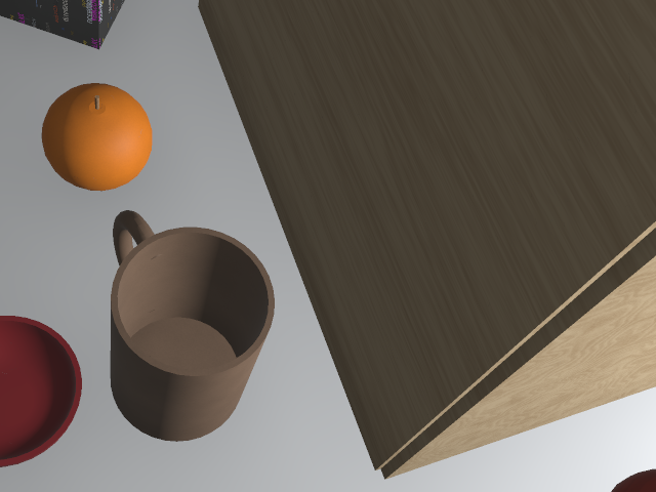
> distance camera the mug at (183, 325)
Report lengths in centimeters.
approx. 50.0 cm
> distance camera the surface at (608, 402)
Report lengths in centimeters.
approx. 54.0 cm
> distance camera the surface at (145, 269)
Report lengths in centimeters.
approx. 42.5 cm
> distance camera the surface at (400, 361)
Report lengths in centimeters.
approx. 42.3 cm
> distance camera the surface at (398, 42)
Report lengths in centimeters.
approx. 35.4 cm
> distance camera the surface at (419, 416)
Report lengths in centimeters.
approx. 41.6 cm
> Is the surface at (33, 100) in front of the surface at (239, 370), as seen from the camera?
no
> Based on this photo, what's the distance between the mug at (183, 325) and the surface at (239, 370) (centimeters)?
approx. 11.2 cm
